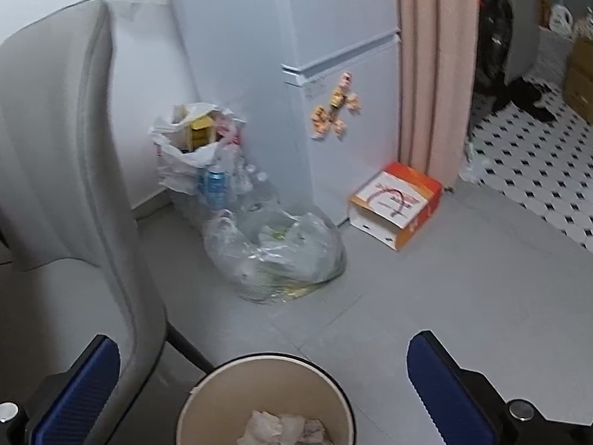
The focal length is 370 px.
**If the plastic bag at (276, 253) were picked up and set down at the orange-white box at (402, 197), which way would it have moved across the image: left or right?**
Right

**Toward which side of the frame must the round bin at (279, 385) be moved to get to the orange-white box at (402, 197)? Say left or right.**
Right

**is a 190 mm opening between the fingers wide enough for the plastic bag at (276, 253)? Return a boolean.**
False

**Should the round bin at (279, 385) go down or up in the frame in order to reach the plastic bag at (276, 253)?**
Up

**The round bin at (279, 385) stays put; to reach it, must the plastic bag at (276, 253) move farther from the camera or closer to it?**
Closer

